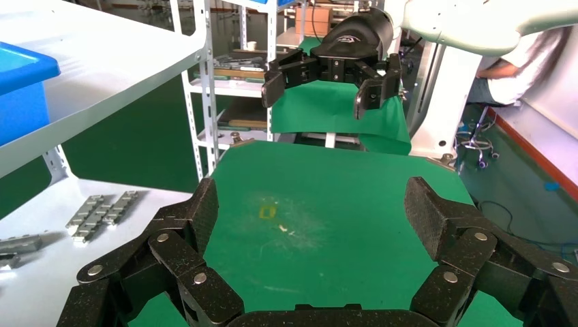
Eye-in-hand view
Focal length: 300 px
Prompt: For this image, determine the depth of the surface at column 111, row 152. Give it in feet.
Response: 7.3 feet.

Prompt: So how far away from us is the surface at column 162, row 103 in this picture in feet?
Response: 9.8 feet.

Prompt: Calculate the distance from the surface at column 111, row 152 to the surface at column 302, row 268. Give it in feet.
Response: 7.3 feet.

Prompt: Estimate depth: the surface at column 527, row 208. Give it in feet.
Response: 6.6 feet.

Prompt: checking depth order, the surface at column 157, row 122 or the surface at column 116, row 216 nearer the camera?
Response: The surface at column 116, row 216.

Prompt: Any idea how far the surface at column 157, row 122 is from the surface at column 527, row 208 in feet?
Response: 9.8 feet.

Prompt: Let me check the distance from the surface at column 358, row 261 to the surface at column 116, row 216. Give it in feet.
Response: 1.8 feet.

